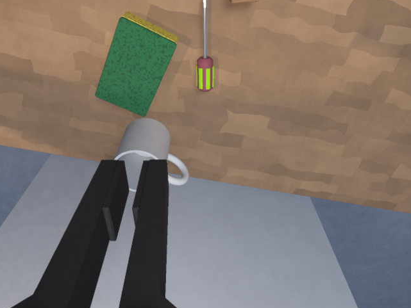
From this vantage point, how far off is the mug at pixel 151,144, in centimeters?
approximately 36.4 cm

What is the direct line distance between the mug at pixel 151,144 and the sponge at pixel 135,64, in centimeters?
approximately 9.4 cm

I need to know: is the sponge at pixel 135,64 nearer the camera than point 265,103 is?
yes

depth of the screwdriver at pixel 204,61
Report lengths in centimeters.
approximately 34.7 cm

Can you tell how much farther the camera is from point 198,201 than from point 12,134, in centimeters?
approximately 45.4 cm

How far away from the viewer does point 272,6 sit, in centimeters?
approximately 33.2 cm

